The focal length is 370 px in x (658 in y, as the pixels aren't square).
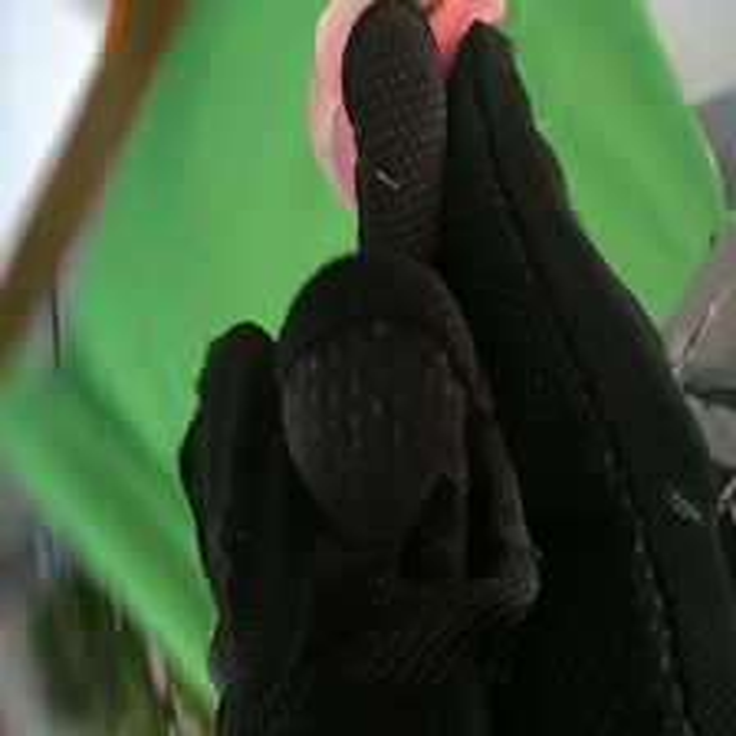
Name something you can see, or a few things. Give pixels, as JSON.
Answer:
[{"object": "pink flower", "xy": [336, 119]}]

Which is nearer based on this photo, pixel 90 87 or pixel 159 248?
pixel 90 87

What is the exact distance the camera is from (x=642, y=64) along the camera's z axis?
1111mm

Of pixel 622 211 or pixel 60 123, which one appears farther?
pixel 622 211

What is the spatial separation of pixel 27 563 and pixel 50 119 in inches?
115.25

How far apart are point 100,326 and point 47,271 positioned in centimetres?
97.3

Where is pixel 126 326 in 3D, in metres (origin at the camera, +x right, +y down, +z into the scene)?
(-0.747, -0.066, 1.123)

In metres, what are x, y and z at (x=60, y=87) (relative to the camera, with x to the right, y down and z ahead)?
(-0.204, -0.103, 0.241)

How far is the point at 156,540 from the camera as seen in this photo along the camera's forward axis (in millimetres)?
1200

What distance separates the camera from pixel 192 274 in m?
1.104

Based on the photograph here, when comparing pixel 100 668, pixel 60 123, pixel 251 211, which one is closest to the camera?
pixel 60 123

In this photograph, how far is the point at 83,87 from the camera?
256 mm

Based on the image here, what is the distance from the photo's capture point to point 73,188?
29.1cm

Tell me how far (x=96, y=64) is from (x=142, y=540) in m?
1.168

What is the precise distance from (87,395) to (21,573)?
6.048 ft

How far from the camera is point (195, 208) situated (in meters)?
1.067

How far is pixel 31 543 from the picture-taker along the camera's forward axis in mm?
2307

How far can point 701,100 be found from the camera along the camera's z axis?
2.519 meters
